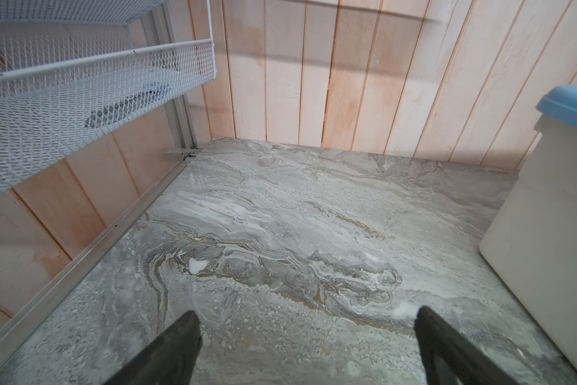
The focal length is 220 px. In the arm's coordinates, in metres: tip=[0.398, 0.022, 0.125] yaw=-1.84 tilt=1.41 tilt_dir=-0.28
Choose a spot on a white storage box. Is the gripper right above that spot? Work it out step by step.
White storage box: pixel (553, 244)
Going straight down, the gripper lands: below the picture
Offset right in the picture ≈ 0.239 m
Offset up in the picture ≈ 0.094 m
Picture right, in the arm's axes = (cos(yaw), sin(yaw)) = (cos(-1.84), sin(-1.84)) = (-0.266, -0.964)
Picture up, in the arm's axes = (-sin(yaw), cos(yaw)) = (0.964, -0.266)
Move = offset right × picture right + offset up × picture up = 0.239 × (-0.266, -0.964) + 0.094 × (0.964, -0.266) = (0.027, -0.255) m
New position = tip + move = (0.398, 0.022) + (0.027, -0.255) = (0.425, -0.233) m
Length of the move = √(0.027² + (-0.255)²) = 0.256 m
Lined up (within 0.02 m)? 0.256 ≥ 0.02, so no
